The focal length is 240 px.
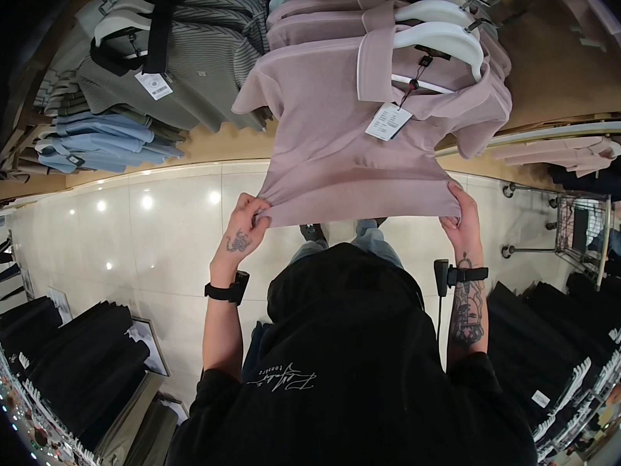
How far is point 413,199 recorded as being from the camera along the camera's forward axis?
1.439 ft

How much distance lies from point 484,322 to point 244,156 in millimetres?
1440

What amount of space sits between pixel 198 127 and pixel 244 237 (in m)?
1.143

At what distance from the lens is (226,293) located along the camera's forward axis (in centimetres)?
39.7

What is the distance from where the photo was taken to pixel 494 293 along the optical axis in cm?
159.5

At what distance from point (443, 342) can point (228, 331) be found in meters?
0.425

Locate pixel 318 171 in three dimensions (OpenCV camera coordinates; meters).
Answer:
(0.020, -0.162, 0.610)

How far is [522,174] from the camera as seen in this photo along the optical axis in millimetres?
1255

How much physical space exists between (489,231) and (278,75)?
6.307ft

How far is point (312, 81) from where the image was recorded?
29.2cm

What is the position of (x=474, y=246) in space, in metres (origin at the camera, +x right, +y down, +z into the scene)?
(0.310, 0.022, 0.372)

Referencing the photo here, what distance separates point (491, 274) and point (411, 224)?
1.041 metres

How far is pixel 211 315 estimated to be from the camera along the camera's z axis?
38.2 cm

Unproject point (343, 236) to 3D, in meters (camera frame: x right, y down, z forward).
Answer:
(0.200, 0.023, 1.420)

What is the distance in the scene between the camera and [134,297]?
1478 millimetres

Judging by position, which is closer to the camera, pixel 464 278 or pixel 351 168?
pixel 464 278

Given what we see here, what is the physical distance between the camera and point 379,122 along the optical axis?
0.372m

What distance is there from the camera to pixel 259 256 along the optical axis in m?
1.356

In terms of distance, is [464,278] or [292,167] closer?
[464,278]

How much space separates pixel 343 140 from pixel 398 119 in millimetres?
200
